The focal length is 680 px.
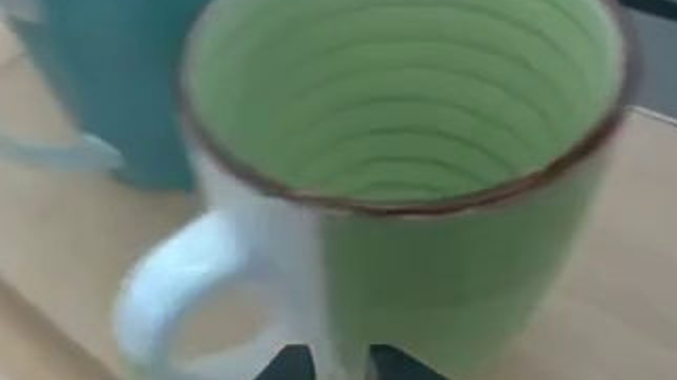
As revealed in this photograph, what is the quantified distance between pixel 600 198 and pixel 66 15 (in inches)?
6.95

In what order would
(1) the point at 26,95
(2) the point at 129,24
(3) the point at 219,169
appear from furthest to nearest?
(1) the point at 26,95 > (2) the point at 129,24 > (3) the point at 219,169

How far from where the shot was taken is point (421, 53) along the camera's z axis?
166 millimetres

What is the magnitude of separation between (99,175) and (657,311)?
19.4cm

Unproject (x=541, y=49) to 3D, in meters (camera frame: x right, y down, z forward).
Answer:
(0.042, -0.029, 0.150)

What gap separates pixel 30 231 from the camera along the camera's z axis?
239 millimetres

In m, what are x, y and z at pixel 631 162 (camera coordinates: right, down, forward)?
(0.100, -0.009, 0.246)

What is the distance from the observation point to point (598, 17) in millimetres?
135

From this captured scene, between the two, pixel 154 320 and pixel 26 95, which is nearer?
pixel 154 320

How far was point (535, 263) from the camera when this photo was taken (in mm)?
131

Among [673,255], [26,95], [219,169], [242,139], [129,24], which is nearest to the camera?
[219,169]

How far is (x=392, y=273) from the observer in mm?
119

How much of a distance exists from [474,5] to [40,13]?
0.114m

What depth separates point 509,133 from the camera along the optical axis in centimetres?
16.4

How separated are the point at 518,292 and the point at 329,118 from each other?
6.3 cm

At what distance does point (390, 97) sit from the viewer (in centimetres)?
17.2

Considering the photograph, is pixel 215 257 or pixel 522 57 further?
pixel 522 57

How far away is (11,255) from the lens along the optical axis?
0.233 meters

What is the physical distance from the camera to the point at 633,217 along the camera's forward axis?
23.1 cm

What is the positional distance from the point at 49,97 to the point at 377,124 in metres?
0.172

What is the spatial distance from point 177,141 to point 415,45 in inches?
3.72

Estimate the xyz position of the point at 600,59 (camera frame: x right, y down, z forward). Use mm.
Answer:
(48, -24, 134)

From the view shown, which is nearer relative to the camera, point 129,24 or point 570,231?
point 570,231
